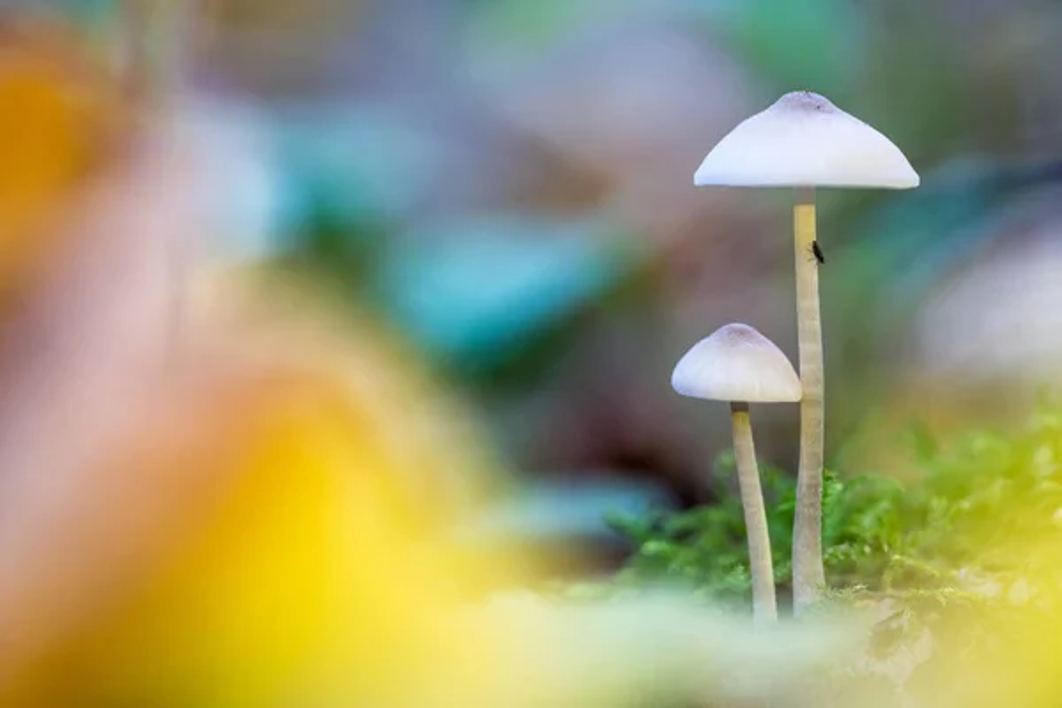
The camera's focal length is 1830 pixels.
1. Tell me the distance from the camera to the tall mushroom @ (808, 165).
19 cm
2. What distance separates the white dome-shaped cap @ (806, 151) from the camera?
20 cm
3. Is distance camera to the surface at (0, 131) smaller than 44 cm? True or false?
true
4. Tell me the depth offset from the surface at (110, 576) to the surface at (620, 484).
9 cm
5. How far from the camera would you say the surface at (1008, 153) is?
29 cm
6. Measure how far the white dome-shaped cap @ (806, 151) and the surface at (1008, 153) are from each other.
11 cm
